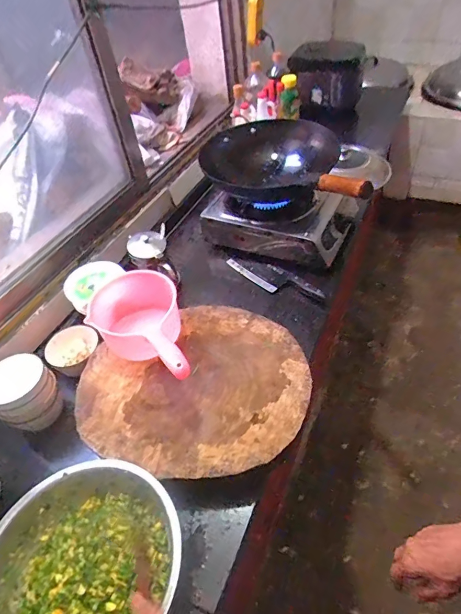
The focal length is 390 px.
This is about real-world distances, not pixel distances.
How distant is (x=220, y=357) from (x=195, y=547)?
0.31 m

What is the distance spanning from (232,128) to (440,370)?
3.955ft

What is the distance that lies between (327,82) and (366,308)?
939mm

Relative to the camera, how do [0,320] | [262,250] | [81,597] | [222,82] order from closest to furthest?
[81,597] < [0,320] < [262,250] < [222,82]

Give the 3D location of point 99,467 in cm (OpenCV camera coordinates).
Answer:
(-20.0, 24.7, 61.7)

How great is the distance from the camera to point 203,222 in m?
1.07

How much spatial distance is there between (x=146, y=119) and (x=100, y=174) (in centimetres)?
25.5

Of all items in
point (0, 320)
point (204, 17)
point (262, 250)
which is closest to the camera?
point (0, 320)

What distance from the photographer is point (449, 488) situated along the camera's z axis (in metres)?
1.28

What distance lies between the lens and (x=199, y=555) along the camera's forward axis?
0.60 m

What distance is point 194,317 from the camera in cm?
82.6

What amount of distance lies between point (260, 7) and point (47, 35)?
1.17m

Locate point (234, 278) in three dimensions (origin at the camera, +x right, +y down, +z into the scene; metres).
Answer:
(0.011, -0.075, 1.045)

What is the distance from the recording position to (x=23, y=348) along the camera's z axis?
0.83 meters

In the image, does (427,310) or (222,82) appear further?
(427,310)

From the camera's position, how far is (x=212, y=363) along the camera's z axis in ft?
2.40

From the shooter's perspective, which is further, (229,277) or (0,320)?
(229,277)

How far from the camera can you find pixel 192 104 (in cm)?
136.9

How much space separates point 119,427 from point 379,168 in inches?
43.27

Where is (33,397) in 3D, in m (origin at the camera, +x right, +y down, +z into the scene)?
(-0.352, 0.163, 0.725)

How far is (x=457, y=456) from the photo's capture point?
4.350 feet

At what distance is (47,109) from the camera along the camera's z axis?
3.801 ft

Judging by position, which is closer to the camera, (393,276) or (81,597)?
(81,597)
